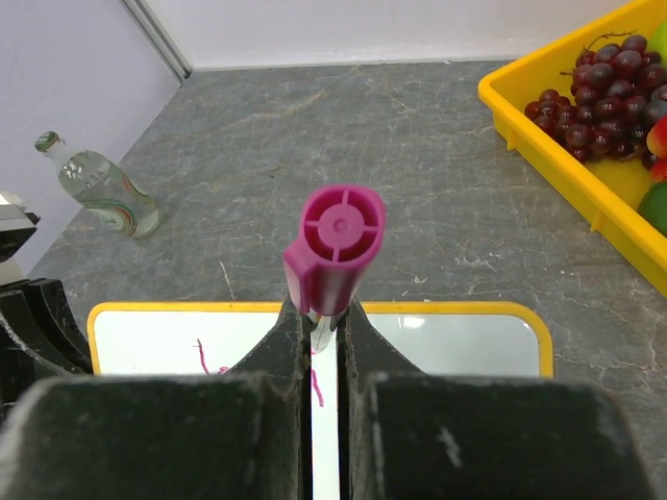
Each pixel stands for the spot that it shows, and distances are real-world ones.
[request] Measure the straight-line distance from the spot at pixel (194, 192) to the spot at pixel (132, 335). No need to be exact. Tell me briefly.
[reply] Somewhere around 344 millimetres.
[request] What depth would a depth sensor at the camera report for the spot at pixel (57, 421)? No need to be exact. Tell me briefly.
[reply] About 36 millimetres.
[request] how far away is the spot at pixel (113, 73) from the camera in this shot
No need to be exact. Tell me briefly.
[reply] Around 745 millimetres.
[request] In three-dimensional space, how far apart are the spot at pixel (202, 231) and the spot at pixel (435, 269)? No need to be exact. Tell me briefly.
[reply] I get 310 millimetres.
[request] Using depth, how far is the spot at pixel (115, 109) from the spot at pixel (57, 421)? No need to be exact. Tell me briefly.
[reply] It's about 864 millimetres.
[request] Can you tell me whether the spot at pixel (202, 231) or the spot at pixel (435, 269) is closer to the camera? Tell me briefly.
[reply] The nearer one is the spot at pixel (435, 269).
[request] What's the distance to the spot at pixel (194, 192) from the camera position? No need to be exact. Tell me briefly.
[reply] I'd estimate 592 millimetres.
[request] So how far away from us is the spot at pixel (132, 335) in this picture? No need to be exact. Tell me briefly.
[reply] Close to 285 millimetres.
